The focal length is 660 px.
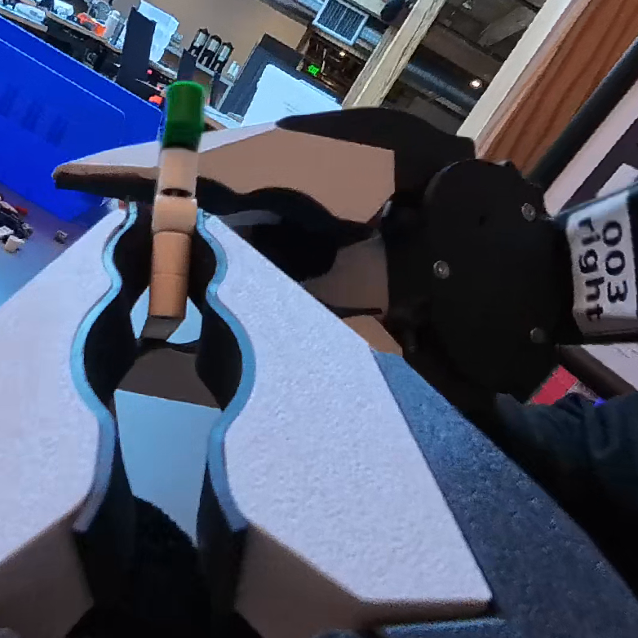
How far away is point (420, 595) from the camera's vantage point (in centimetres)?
7.0

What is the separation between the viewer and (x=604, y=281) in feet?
0.708

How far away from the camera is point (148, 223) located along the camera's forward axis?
125 millimetres

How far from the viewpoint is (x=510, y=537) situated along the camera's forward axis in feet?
0.254

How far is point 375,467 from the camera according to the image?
0.270ft

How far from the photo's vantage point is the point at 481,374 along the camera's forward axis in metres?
0.219

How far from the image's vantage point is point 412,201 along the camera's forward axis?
21.9cm

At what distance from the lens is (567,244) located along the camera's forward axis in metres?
0.234

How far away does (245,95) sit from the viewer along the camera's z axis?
15.846ft
